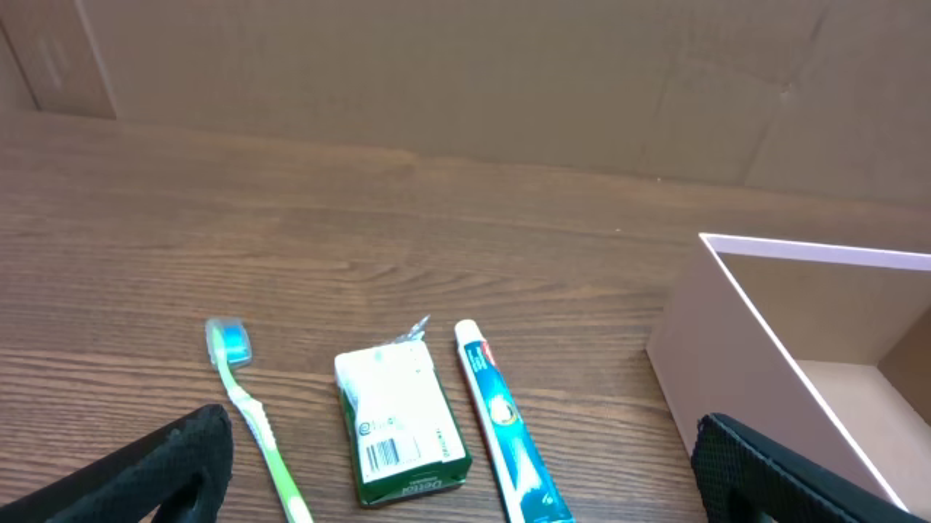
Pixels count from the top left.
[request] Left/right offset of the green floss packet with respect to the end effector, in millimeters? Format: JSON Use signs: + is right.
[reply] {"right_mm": -35}
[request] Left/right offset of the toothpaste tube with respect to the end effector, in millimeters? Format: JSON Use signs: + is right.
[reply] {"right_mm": 20}
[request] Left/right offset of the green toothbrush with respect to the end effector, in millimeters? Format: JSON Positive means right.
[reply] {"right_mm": -117}
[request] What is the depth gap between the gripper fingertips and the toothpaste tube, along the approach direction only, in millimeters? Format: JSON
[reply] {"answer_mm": 129}
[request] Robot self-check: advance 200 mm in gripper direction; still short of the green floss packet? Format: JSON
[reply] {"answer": false}
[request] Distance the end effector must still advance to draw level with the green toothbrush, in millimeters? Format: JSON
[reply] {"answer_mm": 124}
